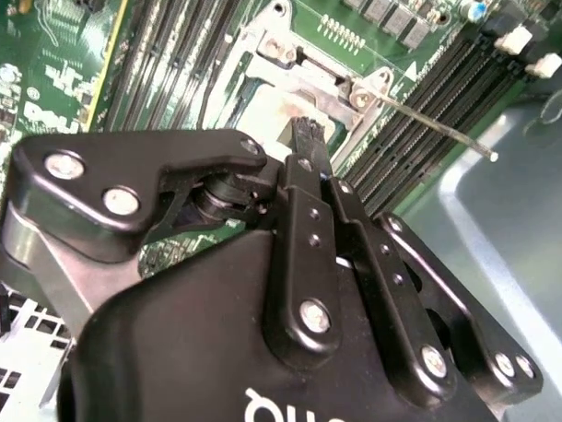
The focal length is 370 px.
I need to know: is the lever near column 443, row 131 over 20 cm from the camera?
Options: No | Yes
Answer:
No
Estimate the camera's range to the spot at pixel column 549, row 263.
Options: 13.9 cm | 8.3 cm
Answer:
13.9 cm
depth from camera for the spot at pixel column 181, row 302
Options: 3.1 cm | 6.4 cm | 26.6 cm | 13.0 cm
Answer:
6.4 cm
What's the range from the camera to the spot at pixel column 391, row 408?
Options: 4.7 cm | 3.2 cm | 6.7 cm
Answer:
6.7 cm
i need the depth for the spot at pixel column 78, row 139
Options: 33.9 cm | 3.6 cm | 7.7 cm | 16.1 cm
Answer:
7.7 cm
Estimate how far from the lens the spot at pixel column 300, row 341 is.
Options: 11.1 cm | 6.2 cm
Answer:
6.2 cm
